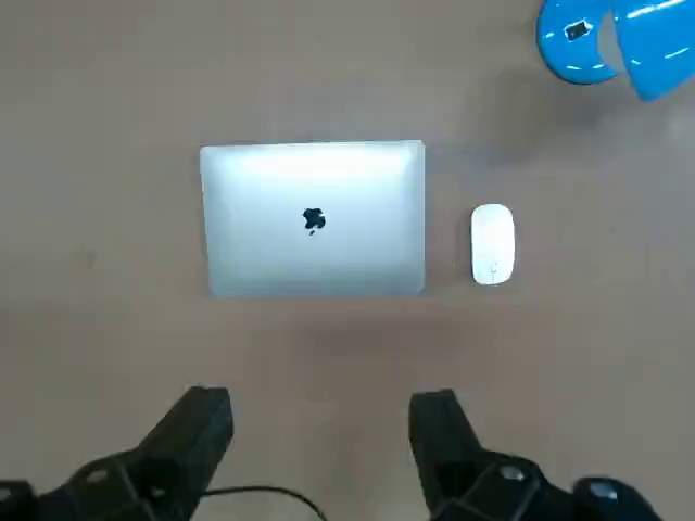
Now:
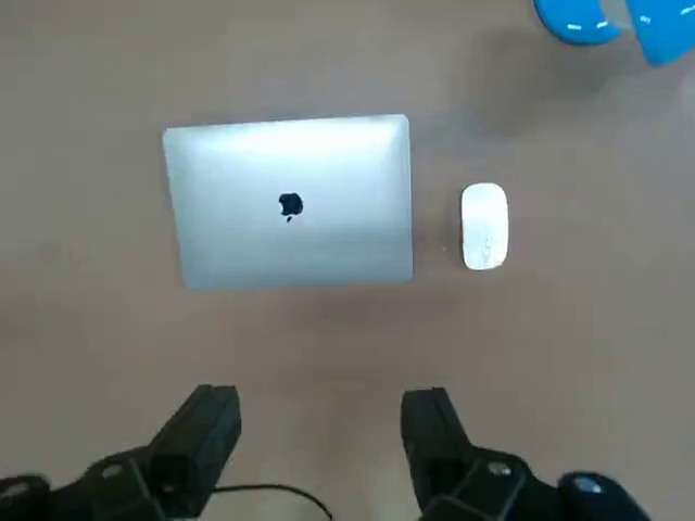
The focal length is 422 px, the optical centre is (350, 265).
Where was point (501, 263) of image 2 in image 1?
[507, 279]
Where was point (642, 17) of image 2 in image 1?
[633, 61]
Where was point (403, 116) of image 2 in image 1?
[420, 142]
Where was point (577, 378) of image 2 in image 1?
[579, 392]
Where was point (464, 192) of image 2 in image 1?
[473, 212]
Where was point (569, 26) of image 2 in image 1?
[569, 67]
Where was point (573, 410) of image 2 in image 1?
[576, 424]
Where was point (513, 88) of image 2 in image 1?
[519, 120]
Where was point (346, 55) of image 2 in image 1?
[369, 87]
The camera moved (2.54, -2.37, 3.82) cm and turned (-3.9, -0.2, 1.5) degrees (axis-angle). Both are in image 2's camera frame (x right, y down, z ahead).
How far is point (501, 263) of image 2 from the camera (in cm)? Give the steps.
In image 1: (507, 279)
Lens distortion: small
Without the rotation = (507, 279) rotated by (3.9, 0.2, -1.5) degrees = (509, 246)
Parallax in y = 246 - 263 = -17 px
Pixels from centre = 246 - 265 = -19 px
Depth = (focal length * move down - pixels from centre * move ahead) / parallax = (422 * (-2.37) - (-19) * 3.82) / (-17) = (-1000.14 - (-72.58)) / (-17) = -927.56 / (-17) = 54.6 cm
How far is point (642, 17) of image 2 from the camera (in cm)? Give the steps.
In image 1: (633, 61)
Lens distortion: small
Without the rotation = (633, 61) rotated by (3.9, 0.2, -1.5) degrees = (640, 16)
Parallax in x = 640 - 642 = -2 px, too small to triangulate
Depth: about 24.2 cm
